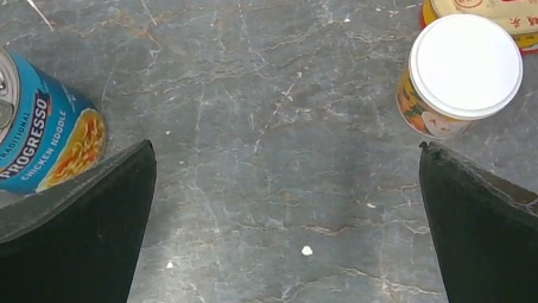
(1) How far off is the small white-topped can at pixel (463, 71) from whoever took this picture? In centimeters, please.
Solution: 28cm.
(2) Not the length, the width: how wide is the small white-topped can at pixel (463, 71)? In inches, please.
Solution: 3in.
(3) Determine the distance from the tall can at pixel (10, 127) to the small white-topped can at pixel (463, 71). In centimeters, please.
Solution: 26cm.
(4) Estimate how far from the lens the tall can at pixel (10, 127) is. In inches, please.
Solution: 10in.
